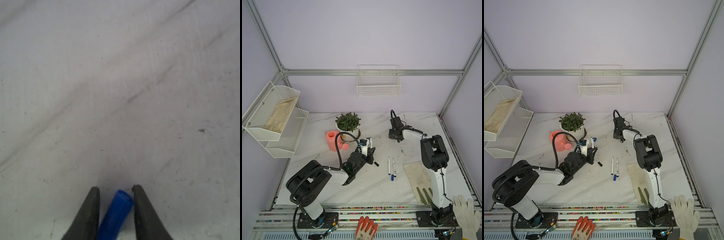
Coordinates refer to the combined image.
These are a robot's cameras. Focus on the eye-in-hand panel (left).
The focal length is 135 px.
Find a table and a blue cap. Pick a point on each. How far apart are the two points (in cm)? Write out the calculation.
Table: pixel (112, 83), depth ≈ 10.6 cm
Blue cap: pixel (116, 212), depth ≈ 8.7 cm
Offset in the image plane ≈ 8.2 cm
Depth offset = 10.6 - 8.7 = 1.9 cm
Straight-line distance = sqrt(offset in the image plane^2 + depth offset^2) = sqrt(8.2^2 + 1.9^2) = 8.4 cm
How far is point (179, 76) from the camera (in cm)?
10.5
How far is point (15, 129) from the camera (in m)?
0.104
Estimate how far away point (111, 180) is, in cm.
9.9
